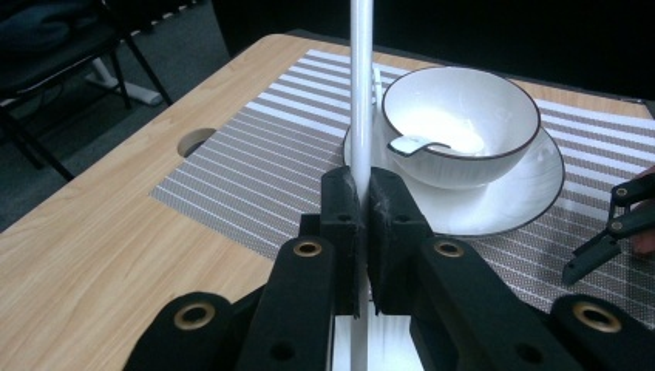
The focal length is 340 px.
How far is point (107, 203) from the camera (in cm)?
31.9
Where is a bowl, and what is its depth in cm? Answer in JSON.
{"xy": [461, 113], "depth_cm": 29.3}
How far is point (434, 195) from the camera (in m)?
0.283
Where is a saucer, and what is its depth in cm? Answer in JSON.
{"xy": [492, 209], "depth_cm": 26.9}
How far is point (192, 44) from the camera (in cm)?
185.3
